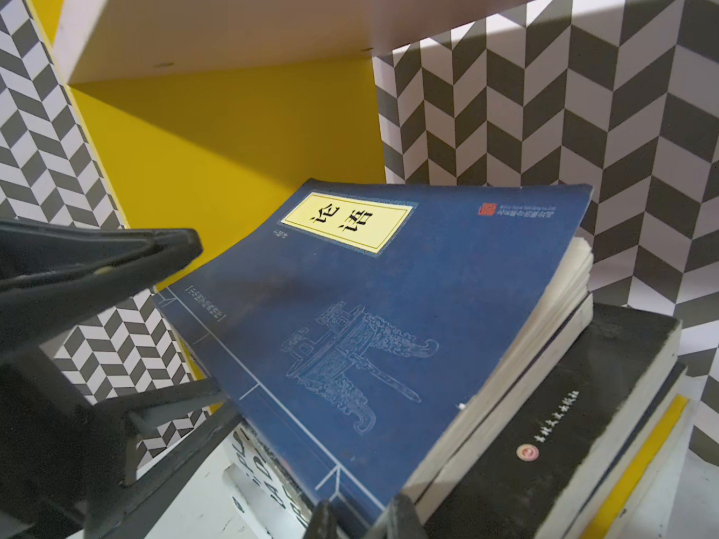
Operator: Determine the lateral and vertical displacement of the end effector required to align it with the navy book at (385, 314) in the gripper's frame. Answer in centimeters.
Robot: 2.4cm right, 2.4cm up.
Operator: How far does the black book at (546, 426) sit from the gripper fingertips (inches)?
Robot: ~3.2in.
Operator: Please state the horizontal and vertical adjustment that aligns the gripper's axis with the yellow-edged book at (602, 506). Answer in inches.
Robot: 4.0in right, 1.2in down.
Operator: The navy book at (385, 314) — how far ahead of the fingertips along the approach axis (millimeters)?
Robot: ~60mm.
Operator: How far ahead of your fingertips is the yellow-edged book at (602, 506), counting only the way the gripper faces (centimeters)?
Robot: ~2.6cm.
